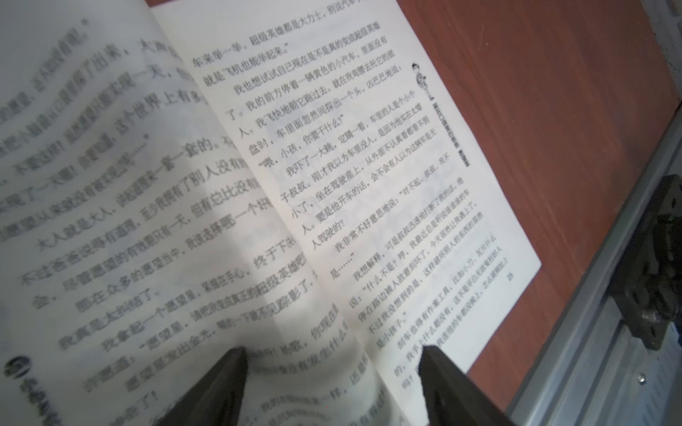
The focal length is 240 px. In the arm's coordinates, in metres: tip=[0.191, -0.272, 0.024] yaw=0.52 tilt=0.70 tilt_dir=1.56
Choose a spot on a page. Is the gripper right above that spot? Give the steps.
Page: pixel (157, 269)
Where the gripper would land: (321, 335)
Error right in the image ≈ -0.066 m
Error up in the image ≈ 0.031 m
Image right, in the arm's axes = (cos(yaw), sin(yaw)) = (cos(0.52), sin(0.52)) = (0.868, 0.497)
Image up, in the arm's axes = (-sin(yaw), cos(yaw)) = (-0.497, 0.868)
Move = error right · image right + error up · image up = -0.066 · (0.868, 0.497) + 0.031 · (-0.497, 0.868) = (-0.073, -0.006) m
Target = tip + move = (0.191, -0.272) + (-0.073, -0.006) = (0.118, -0.278) m
Length of the move = √((-0.073)² + (-0.006)²) = 0.073 m
Lined up (within 0.02 m)? 0.073 ≥ 0.02, so no
